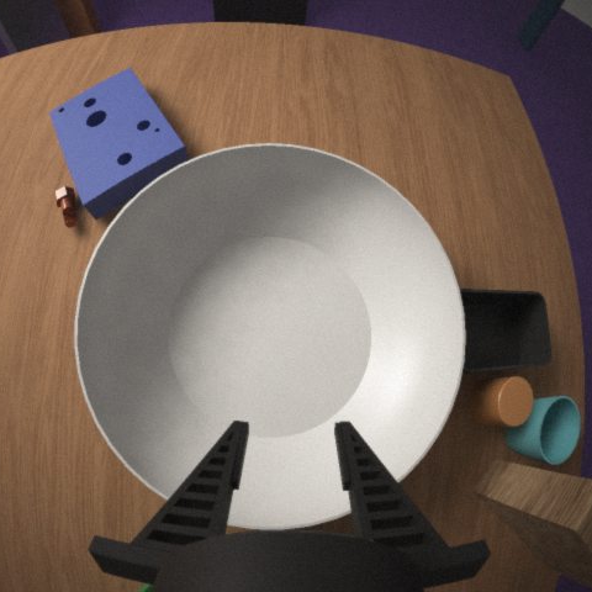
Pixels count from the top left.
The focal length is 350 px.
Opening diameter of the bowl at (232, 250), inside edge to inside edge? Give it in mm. roughly 255 mm
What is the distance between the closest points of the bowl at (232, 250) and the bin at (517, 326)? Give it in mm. roughly 10 mm
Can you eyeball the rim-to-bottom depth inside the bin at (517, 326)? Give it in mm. roughly 42 mm
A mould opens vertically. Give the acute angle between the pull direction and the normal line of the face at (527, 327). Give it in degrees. roughly 90 degrees
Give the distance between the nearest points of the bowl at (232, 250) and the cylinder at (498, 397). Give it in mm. roughly 55 mm
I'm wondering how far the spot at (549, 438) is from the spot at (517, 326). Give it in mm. roughly 116 mm
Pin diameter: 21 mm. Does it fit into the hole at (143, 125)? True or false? false
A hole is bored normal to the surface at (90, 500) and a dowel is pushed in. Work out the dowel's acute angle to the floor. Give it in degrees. roughly 90 degrees
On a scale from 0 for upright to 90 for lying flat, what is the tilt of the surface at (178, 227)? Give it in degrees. roughly 46 degrees
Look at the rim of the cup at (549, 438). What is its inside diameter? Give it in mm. roughly 55 mm
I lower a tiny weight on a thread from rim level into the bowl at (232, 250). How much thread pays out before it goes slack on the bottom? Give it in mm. roughly 61 mm
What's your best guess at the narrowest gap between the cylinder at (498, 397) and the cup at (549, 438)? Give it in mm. roughly 9 mm
